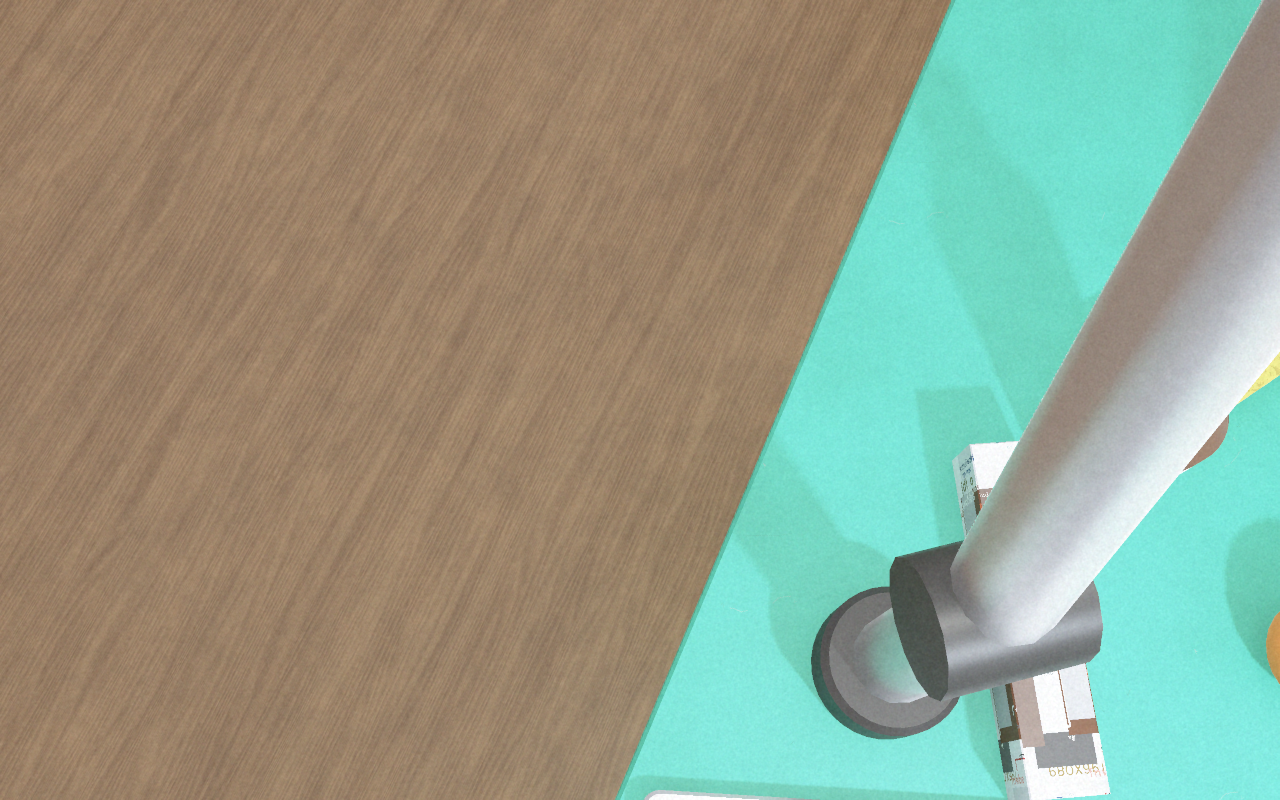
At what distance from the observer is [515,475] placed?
5.366ft

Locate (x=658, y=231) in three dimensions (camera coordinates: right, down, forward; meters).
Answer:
(0.025, -0.227, 1.754)

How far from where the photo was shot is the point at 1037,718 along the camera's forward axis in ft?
2.264

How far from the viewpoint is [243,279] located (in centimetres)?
169.7

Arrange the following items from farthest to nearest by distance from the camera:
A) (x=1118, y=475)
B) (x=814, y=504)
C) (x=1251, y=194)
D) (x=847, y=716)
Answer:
(x=814, y=504), (x=847, y=716), (x=1118, y=475), (x=1251, y=194)

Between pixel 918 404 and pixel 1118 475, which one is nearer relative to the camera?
pixel 1118 475

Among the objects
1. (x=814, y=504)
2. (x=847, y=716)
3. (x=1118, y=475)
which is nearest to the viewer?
(x=1118, y=475)

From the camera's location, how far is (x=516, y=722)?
60.65 inches

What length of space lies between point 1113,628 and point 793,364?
979 mm

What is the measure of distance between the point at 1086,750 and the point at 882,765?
0.107m

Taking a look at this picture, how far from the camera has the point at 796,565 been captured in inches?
29.36

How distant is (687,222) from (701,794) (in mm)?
1161

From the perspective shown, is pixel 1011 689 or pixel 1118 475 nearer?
pixel 1118 475

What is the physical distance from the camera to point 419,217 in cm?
174.0

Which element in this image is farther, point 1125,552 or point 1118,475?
point 1125,552

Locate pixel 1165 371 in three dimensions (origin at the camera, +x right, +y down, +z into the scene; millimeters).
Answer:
(136, -7, 337)

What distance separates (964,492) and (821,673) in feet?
0.460

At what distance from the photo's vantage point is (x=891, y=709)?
2.259 feet

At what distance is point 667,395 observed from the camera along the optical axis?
5.515ft

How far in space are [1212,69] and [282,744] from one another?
1.203 metres

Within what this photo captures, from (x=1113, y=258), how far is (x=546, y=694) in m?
0.949

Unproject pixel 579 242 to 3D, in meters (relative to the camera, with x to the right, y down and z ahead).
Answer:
(-0.081, -0.211, 1.742)

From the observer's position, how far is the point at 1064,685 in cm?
69.6
